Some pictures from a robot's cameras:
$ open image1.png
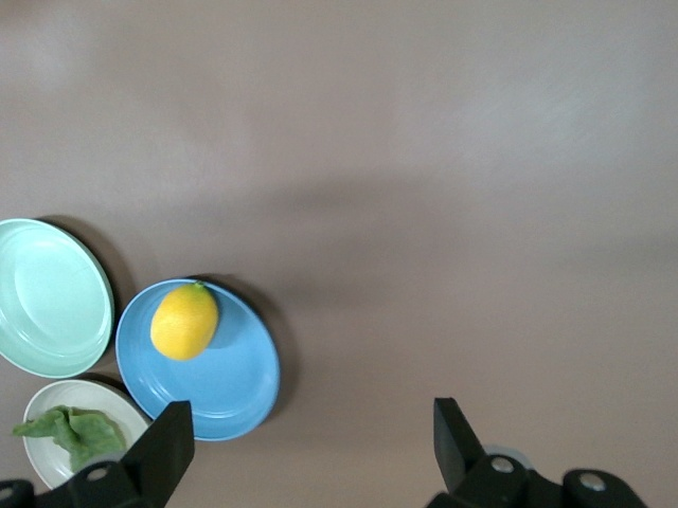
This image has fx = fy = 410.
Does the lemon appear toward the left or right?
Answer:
left
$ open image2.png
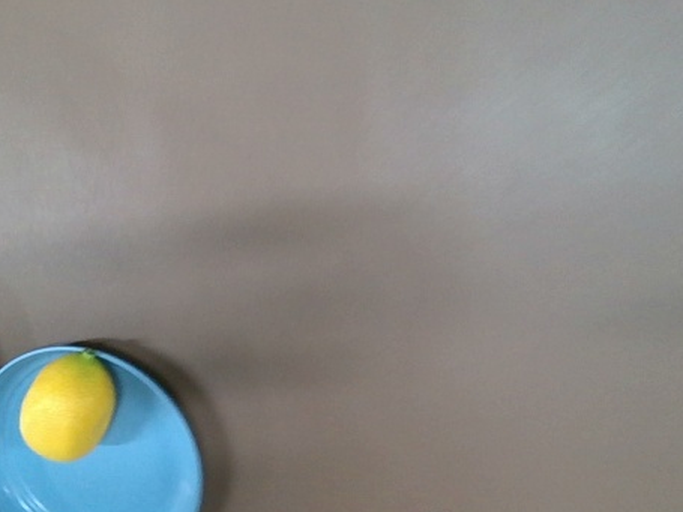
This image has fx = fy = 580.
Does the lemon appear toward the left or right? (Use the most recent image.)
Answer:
left
